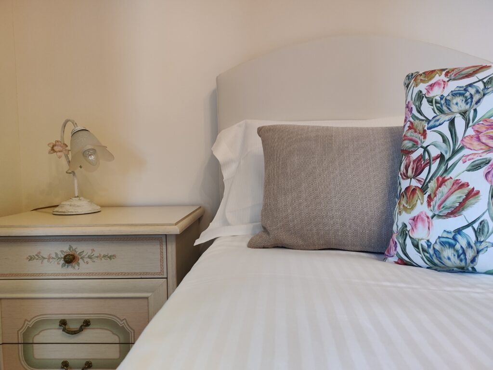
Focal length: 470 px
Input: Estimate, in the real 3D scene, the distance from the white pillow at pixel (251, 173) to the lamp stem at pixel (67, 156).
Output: about 68 centimetres
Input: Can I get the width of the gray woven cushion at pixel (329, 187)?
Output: about 36 centimetres
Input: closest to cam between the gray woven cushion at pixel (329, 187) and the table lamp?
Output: the gray woven cushion
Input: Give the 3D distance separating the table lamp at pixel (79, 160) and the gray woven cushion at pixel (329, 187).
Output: about 90 centimetres
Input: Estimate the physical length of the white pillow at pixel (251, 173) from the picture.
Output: about 76 centimetres
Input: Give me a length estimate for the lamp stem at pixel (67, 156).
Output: about 27 centimetres
